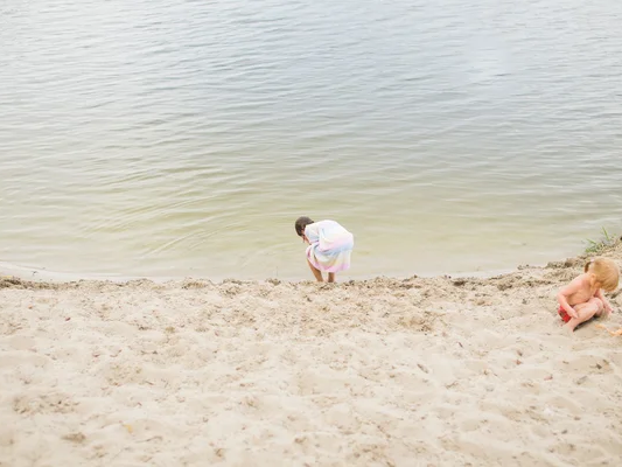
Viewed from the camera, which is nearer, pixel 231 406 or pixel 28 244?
pixel 231 406

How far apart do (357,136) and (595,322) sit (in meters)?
6.89

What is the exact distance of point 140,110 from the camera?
43.6 ft

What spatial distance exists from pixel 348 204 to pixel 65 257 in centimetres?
393

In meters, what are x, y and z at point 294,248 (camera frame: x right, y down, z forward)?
(-0.21, 0.19, 8.18)

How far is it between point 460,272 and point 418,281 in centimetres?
83

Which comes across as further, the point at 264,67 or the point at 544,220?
the point at 264,67

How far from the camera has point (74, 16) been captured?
70.9ft

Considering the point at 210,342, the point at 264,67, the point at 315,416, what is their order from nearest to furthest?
1. the point at 315,416
2. the point at 210,342
3. the point at 264,67

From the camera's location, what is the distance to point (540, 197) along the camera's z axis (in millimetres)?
9196

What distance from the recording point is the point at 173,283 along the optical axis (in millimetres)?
7030

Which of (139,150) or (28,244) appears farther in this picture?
(139,150)

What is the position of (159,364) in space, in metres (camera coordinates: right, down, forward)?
(-1.21, 1.05, 5.05)

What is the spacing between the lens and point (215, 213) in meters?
9.18

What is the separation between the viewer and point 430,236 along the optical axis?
27.5ft

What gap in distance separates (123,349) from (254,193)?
4.84 metres

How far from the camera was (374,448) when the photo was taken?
161 inches

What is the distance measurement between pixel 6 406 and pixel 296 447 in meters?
2.04

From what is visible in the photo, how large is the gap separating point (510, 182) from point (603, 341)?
193 inches

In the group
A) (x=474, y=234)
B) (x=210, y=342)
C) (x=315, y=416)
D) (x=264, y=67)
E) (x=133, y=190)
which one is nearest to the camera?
(x=315, y=416)

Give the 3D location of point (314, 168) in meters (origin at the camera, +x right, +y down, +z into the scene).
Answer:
(0.06, -1.07, 10.45)

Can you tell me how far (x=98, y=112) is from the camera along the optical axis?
43.8 ft

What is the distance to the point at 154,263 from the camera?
7.98m
